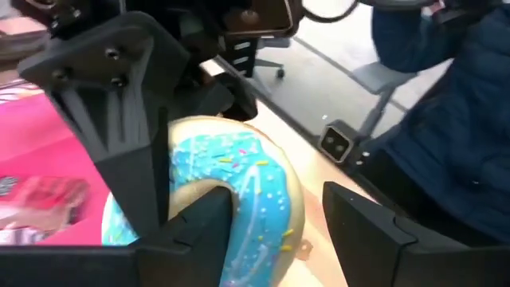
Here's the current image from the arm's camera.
Suppose a depth sensor read the red packet seen at (x=43, y=200) as exactly as far away as the doughnut seen at (x=225, y=155), and the reading for the doughnut seen at (x=225, y=155) was accurate. Was the reading for the red packet seen at (x=43, y=200) too low or too high? -> too low
If the red packet seen at (x=43, y=200) had been mistakenly moved to exactly where the doughnut seen at (x=225, y=155) is, which way would it need to go back in the image, left or right? -> left
If you moved straight from the lens to each object at the same pace, which trip, to the red packet seen at (x=43, y=200) or the doughnut seen at (x=225, y=155), would be slower? -> the red packet
Suppose a robot must pull the red packet seen at (x=43, y=200), not push it, so it ends up further off-centre in the image. Which side of the red packet seen at (x=43, y=200) should the gripper hold, right or left? -> left
